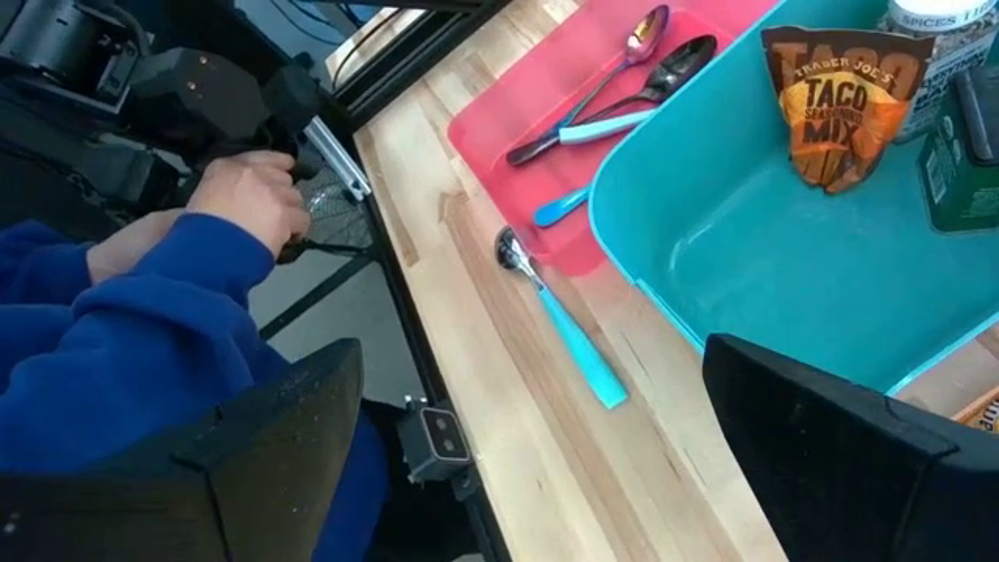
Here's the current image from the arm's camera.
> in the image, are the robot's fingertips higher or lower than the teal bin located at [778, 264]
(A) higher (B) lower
B
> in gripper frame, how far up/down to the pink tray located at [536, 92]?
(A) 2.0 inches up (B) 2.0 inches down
A
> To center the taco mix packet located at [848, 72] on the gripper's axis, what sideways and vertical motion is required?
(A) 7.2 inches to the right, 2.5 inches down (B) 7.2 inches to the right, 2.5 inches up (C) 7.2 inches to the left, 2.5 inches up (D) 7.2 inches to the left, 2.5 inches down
B
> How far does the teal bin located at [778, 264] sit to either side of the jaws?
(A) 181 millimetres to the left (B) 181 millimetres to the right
B
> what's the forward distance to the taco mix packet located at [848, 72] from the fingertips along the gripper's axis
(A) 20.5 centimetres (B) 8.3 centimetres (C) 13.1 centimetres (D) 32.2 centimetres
A
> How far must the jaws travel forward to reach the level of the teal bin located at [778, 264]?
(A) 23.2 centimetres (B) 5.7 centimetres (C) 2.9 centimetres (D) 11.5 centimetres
A
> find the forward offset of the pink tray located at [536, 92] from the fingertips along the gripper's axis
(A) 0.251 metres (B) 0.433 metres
B
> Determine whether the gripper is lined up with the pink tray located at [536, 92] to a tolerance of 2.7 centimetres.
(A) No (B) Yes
A
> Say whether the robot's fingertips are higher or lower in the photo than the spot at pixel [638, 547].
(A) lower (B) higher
B
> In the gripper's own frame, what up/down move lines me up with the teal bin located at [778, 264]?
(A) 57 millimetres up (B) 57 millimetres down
B
